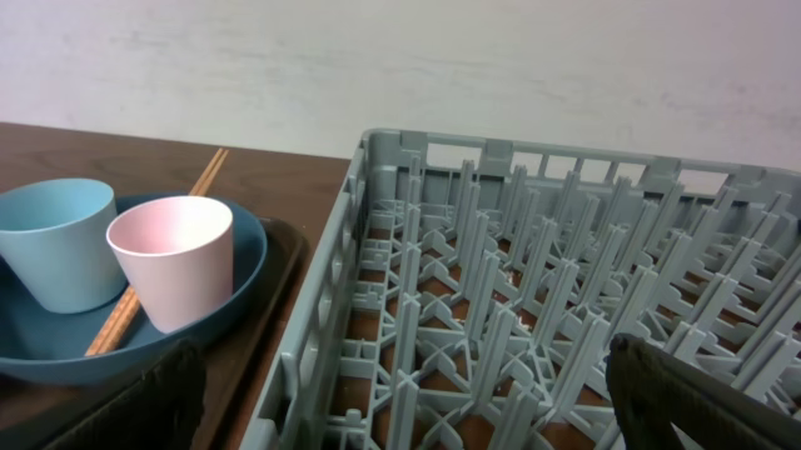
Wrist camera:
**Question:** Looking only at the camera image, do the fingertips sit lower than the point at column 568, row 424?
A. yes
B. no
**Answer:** B

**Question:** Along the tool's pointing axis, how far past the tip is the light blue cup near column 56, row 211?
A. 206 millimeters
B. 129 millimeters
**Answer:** A

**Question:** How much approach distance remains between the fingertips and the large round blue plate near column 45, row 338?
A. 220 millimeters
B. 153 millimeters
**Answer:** B

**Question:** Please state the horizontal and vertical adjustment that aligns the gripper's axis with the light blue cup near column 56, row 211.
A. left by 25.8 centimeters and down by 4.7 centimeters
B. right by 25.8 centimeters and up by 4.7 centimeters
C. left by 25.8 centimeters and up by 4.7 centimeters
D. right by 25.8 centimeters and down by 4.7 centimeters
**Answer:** A

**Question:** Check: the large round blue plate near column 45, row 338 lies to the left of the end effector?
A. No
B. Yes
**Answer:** B

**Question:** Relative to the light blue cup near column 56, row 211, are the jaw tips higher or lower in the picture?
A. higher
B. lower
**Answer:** B

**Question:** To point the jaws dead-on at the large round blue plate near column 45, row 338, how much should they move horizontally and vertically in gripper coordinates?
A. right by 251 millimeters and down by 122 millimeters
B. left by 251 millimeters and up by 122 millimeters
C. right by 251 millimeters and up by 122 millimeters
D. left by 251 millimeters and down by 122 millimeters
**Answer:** D

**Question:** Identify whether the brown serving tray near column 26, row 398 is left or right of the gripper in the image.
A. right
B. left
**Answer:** B

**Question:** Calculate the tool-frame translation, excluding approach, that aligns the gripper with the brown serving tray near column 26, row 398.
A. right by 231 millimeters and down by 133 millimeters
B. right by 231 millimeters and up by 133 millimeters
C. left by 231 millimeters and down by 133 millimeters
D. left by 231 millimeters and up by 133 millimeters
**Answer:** C

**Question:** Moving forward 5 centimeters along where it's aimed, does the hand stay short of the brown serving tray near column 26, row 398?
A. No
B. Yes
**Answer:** B

